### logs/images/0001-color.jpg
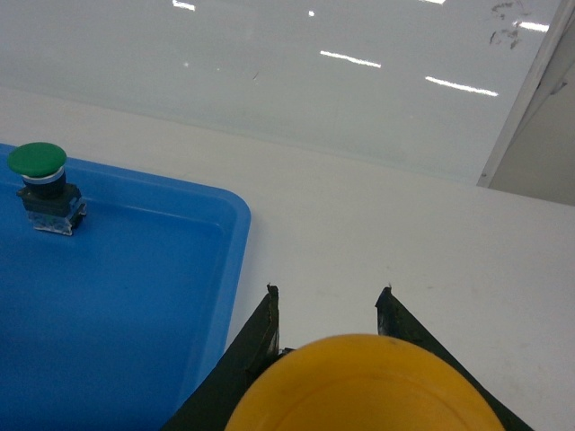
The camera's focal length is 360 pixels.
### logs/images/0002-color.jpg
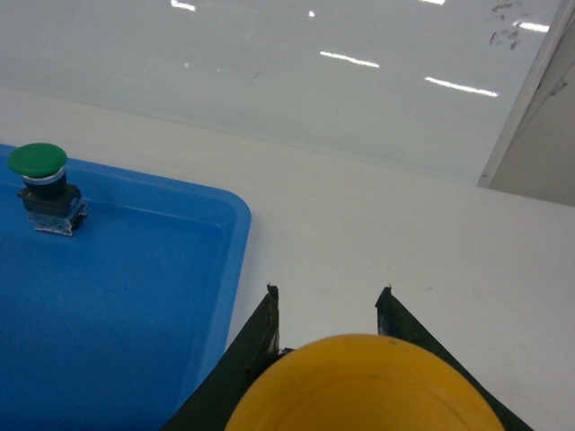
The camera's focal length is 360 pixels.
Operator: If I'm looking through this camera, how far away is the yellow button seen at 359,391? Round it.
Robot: The yellow button seen at 359,391 sits about 6 centimeters away.
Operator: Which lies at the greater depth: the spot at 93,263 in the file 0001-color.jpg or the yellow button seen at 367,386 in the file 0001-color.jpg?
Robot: I think the spot at 93,263 in the file 0001-color.jpg.
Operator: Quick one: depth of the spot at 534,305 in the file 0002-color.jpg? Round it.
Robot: About 39 centimeters from the camera.
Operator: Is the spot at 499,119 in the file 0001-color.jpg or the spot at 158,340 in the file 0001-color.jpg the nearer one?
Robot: The spot at 158,340 in the file 0001-color.jpg is closest.
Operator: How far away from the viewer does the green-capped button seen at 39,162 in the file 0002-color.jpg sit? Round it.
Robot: 27 centimeters or so.
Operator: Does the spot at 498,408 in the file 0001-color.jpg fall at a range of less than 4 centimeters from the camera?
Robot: no
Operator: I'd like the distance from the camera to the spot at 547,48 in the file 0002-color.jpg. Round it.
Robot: Maybe 48 centimeters.
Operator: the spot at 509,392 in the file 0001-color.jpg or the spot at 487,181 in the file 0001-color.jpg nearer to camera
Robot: The spot at 509,392 in the file 0001-color.jpg, by the look of it.
